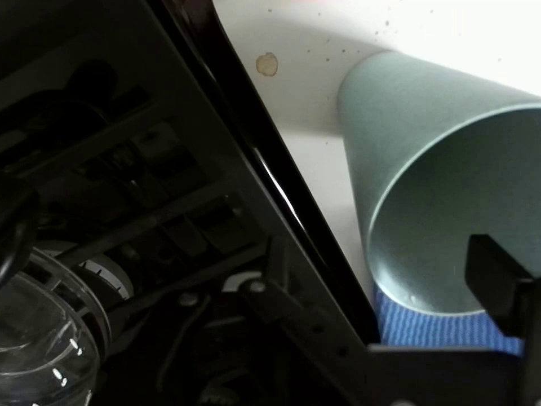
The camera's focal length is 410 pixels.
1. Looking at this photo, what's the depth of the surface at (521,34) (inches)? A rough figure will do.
Looks like 9 inches.
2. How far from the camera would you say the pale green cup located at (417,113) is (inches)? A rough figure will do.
Maybe 5 inches.
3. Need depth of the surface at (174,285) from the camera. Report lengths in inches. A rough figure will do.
Its depth is about 11 inches.
